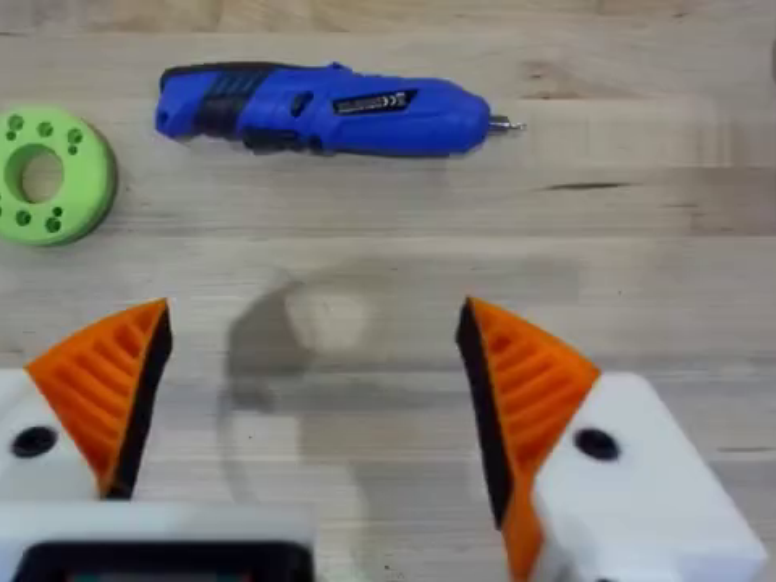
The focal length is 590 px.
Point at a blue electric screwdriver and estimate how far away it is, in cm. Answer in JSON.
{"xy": [278, 105], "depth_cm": 35.4}
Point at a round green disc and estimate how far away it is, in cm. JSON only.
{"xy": [29, 131], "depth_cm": 37.3}
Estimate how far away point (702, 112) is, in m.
0.392
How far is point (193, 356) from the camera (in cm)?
38.8
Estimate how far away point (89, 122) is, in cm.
39.4
